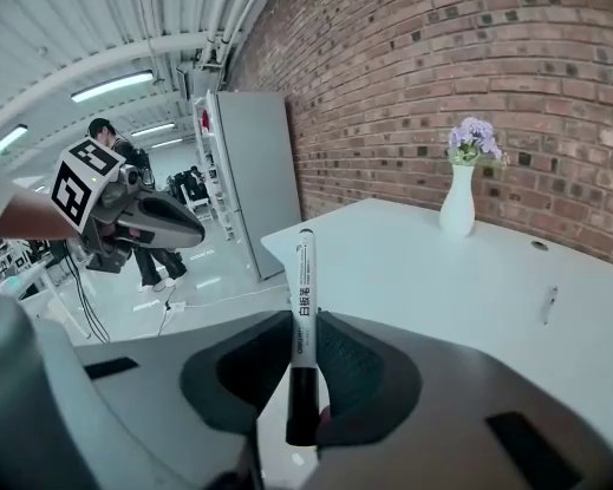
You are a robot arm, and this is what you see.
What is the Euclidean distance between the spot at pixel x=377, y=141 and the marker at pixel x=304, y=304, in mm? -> 926
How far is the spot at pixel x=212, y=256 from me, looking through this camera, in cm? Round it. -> 222
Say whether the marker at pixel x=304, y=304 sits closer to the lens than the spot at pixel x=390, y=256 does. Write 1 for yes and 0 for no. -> 1
